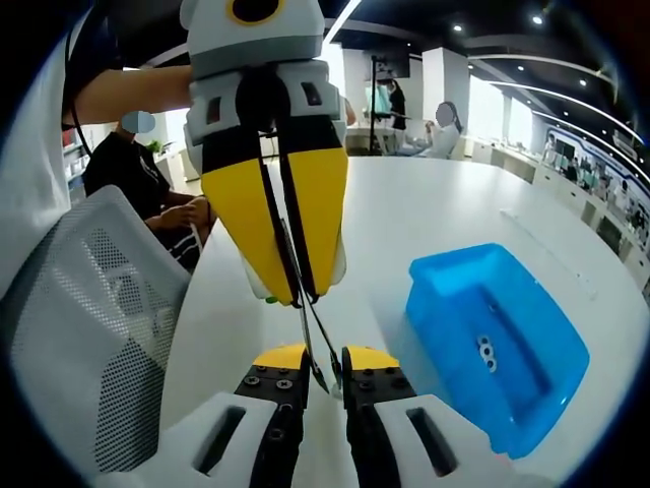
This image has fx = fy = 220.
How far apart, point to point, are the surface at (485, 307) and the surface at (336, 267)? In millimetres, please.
199
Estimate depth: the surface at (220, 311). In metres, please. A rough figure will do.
0.19
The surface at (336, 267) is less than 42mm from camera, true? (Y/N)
N
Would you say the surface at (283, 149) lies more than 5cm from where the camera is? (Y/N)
Y
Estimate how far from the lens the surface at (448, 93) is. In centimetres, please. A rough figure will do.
272
